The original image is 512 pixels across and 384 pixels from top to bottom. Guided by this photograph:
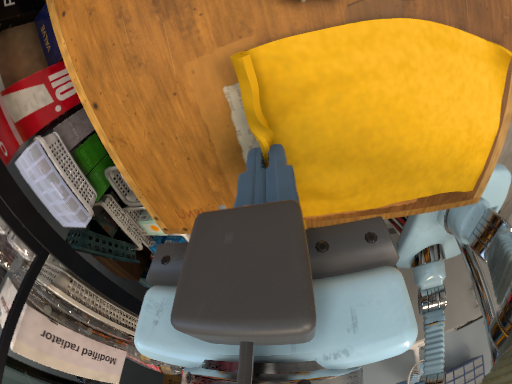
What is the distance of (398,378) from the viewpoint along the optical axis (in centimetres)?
76.1

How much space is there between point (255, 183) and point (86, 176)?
334 millimetres

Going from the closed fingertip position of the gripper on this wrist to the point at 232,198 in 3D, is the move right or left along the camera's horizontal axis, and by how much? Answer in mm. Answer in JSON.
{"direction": "left", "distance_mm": 34}

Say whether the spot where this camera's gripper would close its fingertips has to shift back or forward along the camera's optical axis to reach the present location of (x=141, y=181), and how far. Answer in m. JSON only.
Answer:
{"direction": "forward", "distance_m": 0.055}

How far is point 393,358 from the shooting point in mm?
890

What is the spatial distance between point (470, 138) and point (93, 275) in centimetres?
43.9

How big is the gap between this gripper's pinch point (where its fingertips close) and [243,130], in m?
0.032

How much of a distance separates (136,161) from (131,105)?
6.3 centimetres

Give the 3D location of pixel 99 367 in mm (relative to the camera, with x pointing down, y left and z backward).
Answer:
(238, 212, -151)

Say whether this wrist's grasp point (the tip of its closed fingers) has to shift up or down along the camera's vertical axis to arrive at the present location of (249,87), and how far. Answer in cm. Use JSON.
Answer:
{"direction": "up", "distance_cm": 3.6}

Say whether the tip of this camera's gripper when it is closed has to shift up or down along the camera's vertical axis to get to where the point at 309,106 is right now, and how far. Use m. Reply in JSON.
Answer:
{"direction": "up", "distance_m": 0.038}

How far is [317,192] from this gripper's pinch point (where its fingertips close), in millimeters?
59

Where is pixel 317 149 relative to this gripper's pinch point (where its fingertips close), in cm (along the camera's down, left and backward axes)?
(-1.1, -4.0, -0.3)

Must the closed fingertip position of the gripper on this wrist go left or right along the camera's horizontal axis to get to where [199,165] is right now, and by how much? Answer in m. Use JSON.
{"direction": "left", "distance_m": 0.062}

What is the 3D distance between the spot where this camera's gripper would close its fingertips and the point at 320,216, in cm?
9.9

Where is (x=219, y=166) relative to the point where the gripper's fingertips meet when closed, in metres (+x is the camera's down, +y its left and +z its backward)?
(0.000, 0.043, -0.031)

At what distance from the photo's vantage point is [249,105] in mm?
117

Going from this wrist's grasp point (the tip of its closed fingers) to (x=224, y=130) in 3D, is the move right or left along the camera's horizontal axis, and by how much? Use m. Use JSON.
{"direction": "left", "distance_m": 0.035}

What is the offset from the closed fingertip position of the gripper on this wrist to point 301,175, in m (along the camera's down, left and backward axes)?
(0.009, -0.029, -0.018)

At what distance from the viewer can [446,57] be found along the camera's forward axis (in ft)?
0.277
